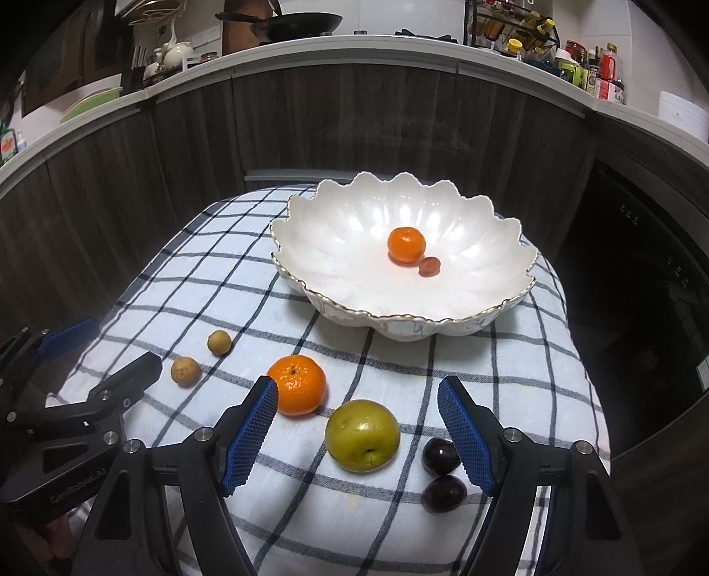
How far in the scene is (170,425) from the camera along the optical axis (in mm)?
173

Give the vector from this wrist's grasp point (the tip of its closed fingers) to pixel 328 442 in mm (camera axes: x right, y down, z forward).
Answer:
(-19, 48, 23)

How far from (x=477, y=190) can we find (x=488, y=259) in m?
0.45

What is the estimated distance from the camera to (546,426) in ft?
0.57

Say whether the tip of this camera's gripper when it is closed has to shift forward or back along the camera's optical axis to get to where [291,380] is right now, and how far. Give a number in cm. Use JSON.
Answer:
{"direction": "forward", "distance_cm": 5.1}

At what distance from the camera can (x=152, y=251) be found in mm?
803

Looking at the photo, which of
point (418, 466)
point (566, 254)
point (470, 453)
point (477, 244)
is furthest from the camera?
point (566, 254)

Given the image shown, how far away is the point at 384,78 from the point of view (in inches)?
18.86

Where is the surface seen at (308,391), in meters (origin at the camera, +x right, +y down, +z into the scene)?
(-0.034, 0.059, 0.180)

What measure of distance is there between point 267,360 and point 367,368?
8.8 centimetres

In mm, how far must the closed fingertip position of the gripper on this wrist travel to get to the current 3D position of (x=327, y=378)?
98

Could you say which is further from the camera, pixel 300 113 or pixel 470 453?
pixel 300 113

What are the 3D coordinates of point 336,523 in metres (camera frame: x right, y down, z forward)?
(-0.014, 0.142, 0.136)

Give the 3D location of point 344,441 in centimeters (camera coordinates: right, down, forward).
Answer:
(-0.7, 8.0, 14.5)

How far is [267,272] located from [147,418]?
21.2cm

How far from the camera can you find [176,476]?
0.192 feet

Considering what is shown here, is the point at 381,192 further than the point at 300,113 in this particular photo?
No

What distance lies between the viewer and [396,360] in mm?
234

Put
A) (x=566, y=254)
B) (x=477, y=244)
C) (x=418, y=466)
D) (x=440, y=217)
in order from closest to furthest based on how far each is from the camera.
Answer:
1. (x=418, y=466)
2. (x=477, y=244)
3. (x=440, y=217)
4. (x=566, y=254)

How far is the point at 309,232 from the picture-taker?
0.32 metres

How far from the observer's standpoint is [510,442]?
7.0 cm

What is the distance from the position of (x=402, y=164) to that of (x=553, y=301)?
0.53 meters

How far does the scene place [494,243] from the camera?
0.30 m

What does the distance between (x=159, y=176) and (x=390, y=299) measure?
1012 mm

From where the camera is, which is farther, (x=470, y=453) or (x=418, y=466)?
(x=418, y=466)

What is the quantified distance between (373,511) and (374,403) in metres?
0.08

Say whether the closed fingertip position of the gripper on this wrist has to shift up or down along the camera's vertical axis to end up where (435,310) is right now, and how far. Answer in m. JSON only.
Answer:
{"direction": "up", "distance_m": 0.031}
